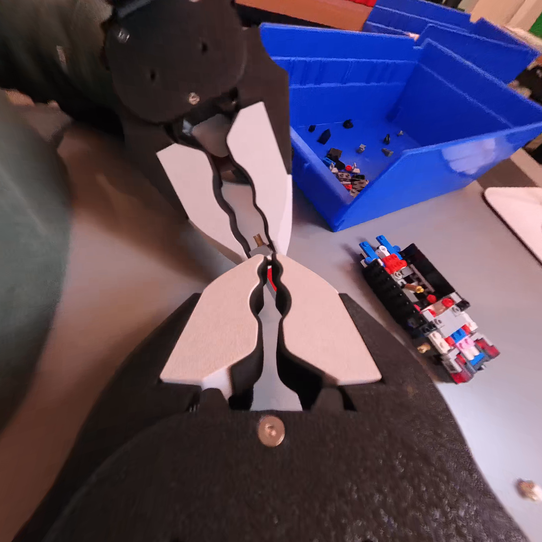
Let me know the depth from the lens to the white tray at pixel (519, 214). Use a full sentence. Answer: From the viewpoint of this photo, the white tray at pixel (519, 214) is 32.4 centimeters away.
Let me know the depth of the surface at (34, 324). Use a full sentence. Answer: From the viewpoint of this photo, the surface at (34, 324) is 14.1 centimeters away.
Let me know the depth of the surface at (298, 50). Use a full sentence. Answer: From the viewpoint of this photo, the surface at (298, 50) is 26.0 centimeters away.
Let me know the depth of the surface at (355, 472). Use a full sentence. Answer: From the viewpoint of this photo, the surface at (355, 472) is 4.4 centimeters away.
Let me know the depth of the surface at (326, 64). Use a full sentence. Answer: From the viewpoint of this photo, the surface at (326, 64) is 28.6 centimeters away.
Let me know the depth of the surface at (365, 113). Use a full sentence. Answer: From the viewpoint of this photo, the surface at (365, 113) is 37.7 centimeters away.
